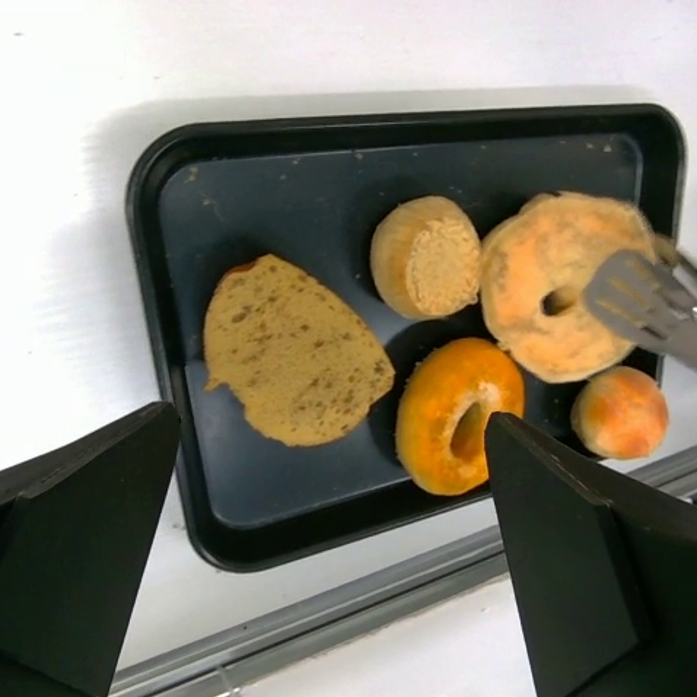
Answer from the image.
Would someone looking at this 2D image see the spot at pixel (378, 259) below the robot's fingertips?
no
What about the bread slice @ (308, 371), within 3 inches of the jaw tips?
no
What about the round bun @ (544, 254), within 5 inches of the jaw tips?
no
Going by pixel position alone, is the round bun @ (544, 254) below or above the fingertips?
above
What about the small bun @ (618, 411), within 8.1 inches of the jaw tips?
no
